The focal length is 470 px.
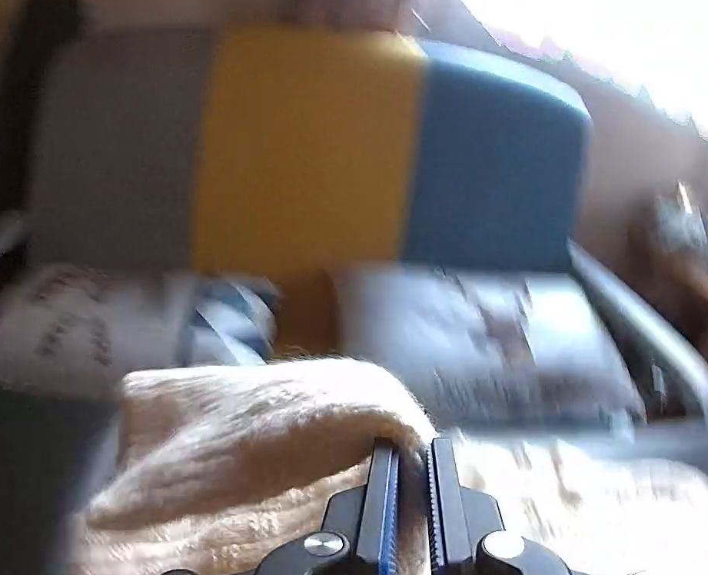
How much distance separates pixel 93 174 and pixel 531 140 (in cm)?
81.1

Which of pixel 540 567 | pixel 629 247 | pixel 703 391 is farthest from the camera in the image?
pixel 629 247

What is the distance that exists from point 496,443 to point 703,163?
1.323 metres

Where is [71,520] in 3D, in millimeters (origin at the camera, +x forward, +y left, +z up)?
(246, 194, -148)

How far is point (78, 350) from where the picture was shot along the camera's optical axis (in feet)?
1.766

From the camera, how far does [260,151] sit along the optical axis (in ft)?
2.515

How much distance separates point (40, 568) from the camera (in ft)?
0.680

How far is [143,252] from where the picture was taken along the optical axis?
2.591 feet

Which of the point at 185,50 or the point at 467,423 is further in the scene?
the point at 185,50

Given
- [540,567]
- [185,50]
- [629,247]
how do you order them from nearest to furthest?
1. [540,567]
2. [185,50]
3. [629,247]

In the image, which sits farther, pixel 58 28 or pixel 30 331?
pixel 58 28

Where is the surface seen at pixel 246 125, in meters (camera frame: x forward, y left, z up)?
(0.754, 0.186, 0.273)

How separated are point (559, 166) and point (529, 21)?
478mm

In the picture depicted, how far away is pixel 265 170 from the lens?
0.776 meters

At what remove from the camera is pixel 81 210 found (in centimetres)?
75.9

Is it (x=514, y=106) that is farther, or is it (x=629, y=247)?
(x=629, y=247)

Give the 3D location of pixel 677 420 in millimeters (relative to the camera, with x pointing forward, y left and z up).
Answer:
(578, -491, -200)

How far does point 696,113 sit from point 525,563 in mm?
1549

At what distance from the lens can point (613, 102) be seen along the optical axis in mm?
1053

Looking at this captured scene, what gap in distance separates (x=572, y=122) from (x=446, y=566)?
944 mm

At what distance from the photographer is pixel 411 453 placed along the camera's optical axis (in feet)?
0.372

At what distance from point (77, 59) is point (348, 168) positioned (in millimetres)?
568

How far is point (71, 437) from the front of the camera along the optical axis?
309mm
